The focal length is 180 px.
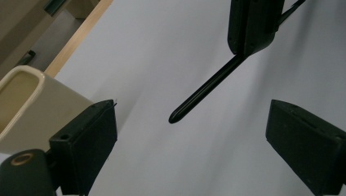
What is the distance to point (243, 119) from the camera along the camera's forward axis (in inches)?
7.58

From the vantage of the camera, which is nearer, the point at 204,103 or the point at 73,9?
the point at 204,103

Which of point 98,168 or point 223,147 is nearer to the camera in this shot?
point 98,168

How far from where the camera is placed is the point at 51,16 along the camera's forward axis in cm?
122.4

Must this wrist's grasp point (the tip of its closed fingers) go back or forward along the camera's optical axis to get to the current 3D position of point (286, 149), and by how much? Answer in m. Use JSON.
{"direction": "back", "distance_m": 0.030}

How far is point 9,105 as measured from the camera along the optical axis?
206 millimetres

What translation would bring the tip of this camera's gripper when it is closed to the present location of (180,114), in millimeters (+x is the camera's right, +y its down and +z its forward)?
(-5, 4, 1)

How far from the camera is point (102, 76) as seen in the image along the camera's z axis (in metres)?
0.310

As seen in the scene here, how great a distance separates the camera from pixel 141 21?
0.347m

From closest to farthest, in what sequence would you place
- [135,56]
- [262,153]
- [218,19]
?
[262,153], [218,19], [135,56]

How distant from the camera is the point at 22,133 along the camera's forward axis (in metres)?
0.161

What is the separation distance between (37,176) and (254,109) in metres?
0.192

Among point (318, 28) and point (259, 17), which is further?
point (318, 28)

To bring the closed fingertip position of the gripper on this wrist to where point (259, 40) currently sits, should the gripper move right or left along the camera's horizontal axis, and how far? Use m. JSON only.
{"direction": "right", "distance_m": 0.047}

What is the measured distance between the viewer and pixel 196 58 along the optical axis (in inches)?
10.04

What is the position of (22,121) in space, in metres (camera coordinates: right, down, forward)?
(-0.135, 0.021, 0.158)

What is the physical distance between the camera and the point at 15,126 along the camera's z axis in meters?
0.155

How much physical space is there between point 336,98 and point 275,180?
10.0cm

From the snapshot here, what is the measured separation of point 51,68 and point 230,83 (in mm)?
419

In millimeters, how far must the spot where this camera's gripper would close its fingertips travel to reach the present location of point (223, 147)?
97

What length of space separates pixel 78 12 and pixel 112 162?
194.7 cm

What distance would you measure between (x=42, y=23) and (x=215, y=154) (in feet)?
4.841

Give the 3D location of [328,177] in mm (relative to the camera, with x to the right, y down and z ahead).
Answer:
(55, 28, 62)

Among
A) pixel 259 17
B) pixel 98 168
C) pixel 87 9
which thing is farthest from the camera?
pixel 87 9

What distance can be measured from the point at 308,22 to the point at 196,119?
0.186 m

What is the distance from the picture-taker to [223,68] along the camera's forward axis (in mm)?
124

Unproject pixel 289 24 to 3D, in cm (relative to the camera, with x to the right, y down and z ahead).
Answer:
(15.1, -9.5, 22.7)
